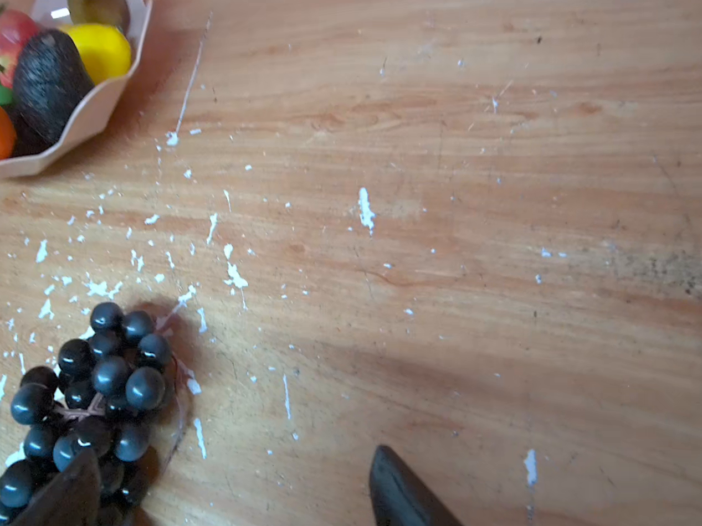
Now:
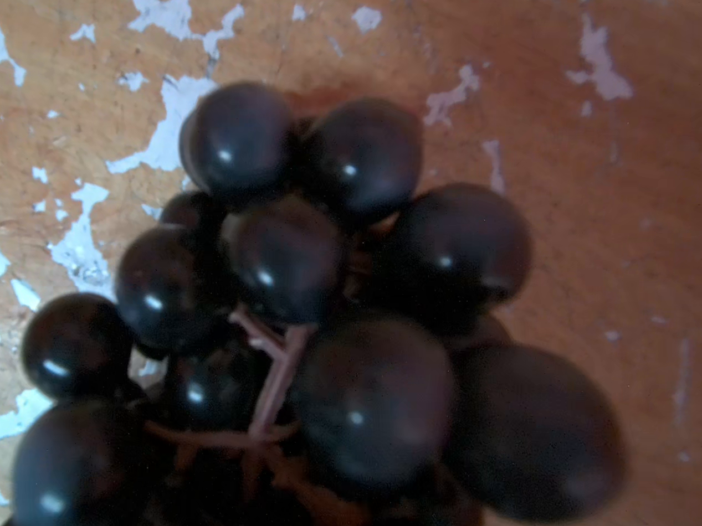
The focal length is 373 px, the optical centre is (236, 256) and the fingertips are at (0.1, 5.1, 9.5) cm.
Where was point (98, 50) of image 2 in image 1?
[77, 303]
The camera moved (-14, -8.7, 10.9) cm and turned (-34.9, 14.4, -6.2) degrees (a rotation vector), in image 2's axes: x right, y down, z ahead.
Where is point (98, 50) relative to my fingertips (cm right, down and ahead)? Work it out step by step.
Match in image 1: (77, 303)
Lens distortion: small
With the camera's turn undone = (77, 303) rotated by (34.9, -14.4, 6.2) degrees = (-80, 13)
Parallax in x = -80 - 98 = -178 px
Pixels from centre = -80 - 236 = -316 px
Depth = (focal length * move right - pixels from centre * move ahead) / parallax = (373 * (-14) - (-316) * 10.9) / (-178) = (-5222 - (-3444.4)) / (-178) = -1777.6 / (-178) = 10.0 cm
Right of the camera: about -3.7 cm
Down from the camera: about -5.1 cm
From the fingertips = (right, down, depth) - fingertips = (-3.7, -5.1, 10.0) - (0.1, 5.1, 9.5) = (-3.8, -10.2, 0.5) cm
Between the fingers? no
